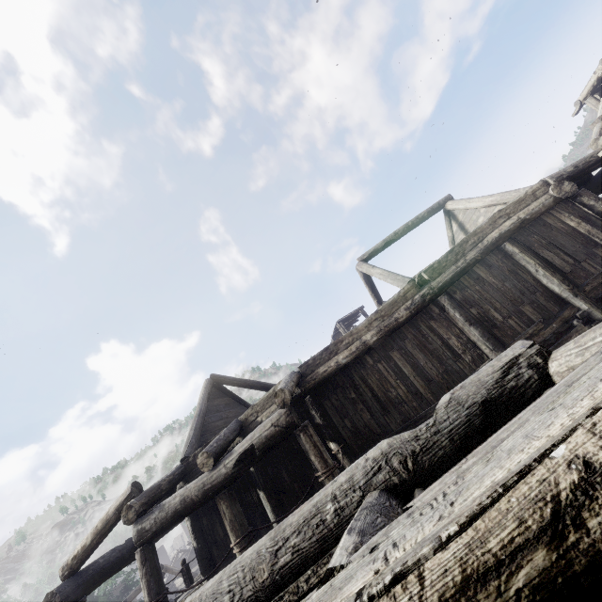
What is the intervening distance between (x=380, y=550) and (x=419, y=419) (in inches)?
300

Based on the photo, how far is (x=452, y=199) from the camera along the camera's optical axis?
44.6 feet

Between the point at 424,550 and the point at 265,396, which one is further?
the point at 265,396

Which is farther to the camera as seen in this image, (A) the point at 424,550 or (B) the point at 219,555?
(B) the point at 219,555

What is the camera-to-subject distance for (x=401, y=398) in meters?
8.14

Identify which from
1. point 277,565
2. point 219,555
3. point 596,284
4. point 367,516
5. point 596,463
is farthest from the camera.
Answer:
point 219,555

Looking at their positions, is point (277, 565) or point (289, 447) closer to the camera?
point (277, 565)

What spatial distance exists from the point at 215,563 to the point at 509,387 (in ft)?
30.5

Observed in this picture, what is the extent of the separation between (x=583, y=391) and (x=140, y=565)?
8876 mm

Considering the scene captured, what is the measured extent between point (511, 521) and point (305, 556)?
101 inches

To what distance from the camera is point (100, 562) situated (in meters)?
7.74

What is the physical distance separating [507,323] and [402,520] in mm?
8423

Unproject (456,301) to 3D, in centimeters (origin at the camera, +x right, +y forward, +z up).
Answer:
(438, 848, -1)

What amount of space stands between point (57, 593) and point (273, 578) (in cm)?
751

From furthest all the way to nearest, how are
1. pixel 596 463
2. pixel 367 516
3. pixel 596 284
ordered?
pixel 596 284, pixel 367 516, pixel 596 463

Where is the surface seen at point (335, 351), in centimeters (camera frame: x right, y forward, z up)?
(102, 894, -149)

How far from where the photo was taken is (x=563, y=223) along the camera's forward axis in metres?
8.30

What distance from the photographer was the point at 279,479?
833 cm

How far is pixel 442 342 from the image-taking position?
8250 millimetres

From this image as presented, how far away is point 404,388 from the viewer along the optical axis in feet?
26.9

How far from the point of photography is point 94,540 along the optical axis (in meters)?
7.15

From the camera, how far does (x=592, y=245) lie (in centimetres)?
798

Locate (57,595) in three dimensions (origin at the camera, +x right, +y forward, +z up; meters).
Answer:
(-5.35, 6.62, -6.49)
